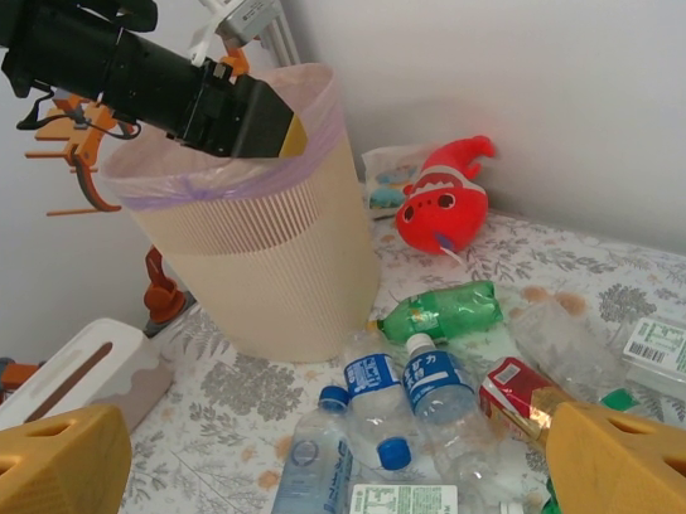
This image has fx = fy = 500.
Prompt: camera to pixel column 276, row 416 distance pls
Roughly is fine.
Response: 59 cm.

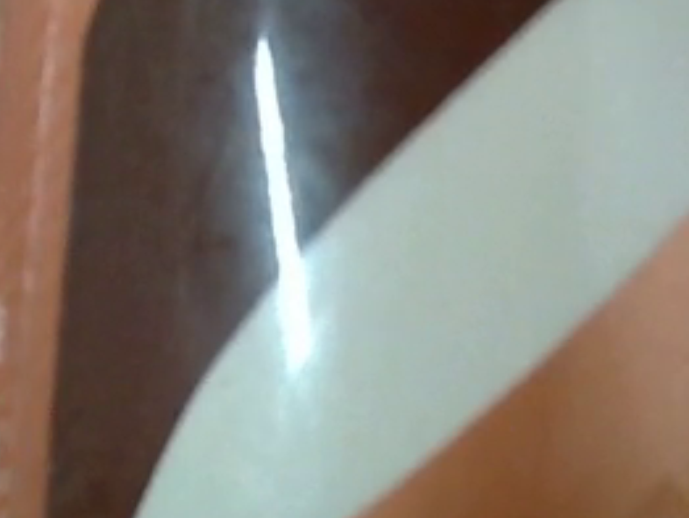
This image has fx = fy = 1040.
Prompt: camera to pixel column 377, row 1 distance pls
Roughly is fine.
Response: 5 cm.

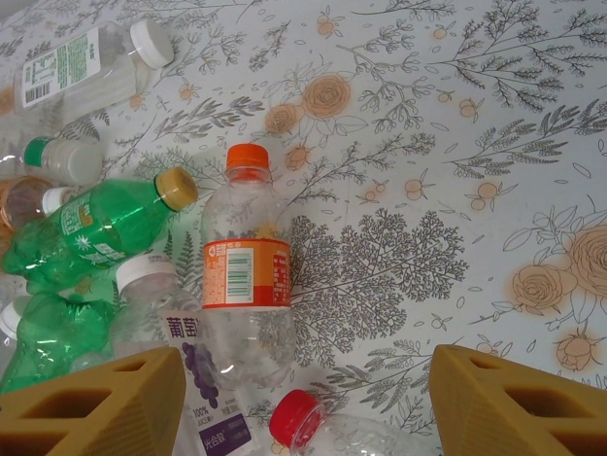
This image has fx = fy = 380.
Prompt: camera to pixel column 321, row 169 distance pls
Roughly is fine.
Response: 29 cm.

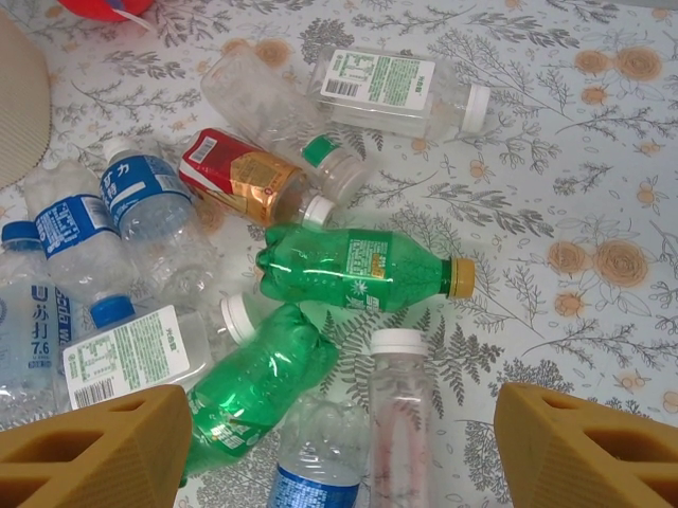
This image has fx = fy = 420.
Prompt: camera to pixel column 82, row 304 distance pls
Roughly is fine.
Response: 35 cm.

